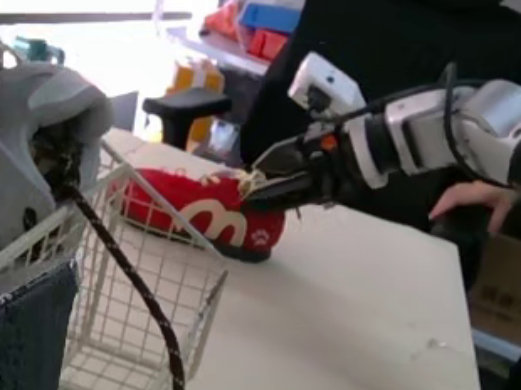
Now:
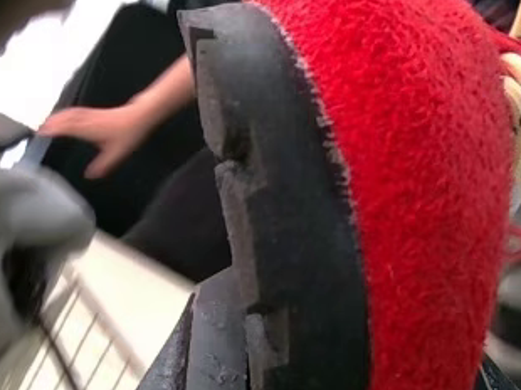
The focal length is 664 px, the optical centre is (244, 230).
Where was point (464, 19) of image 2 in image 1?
moved
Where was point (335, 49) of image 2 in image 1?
moved
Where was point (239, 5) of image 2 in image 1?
moved
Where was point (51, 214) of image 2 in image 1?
[67, 98]
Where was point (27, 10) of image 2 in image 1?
out of view
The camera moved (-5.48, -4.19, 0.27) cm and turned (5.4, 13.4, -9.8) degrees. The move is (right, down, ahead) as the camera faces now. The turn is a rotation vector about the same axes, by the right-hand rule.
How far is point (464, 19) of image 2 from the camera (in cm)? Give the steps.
In image 1: it moved, so can't triangulate
Depth ~ 6.1 cm
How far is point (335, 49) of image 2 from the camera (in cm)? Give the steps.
In image 1: it moved, so can't triangulate
Depth ~ 5.9 cm
